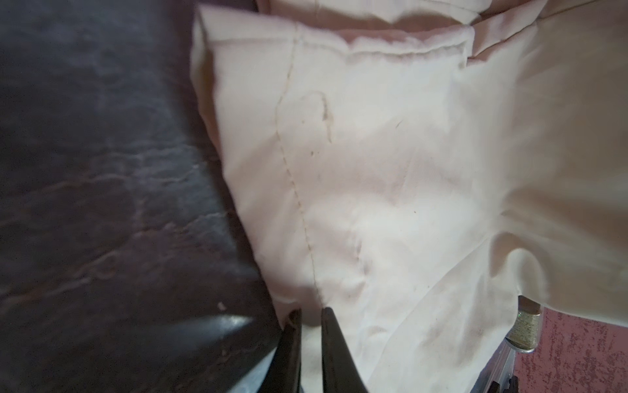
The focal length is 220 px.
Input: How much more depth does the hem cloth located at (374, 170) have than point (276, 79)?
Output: 3.6 cm
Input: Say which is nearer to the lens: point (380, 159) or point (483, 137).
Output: Point (380, 159)
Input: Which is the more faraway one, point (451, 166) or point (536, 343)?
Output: Point (536, 343)
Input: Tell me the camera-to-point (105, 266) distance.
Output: 5.7 cm
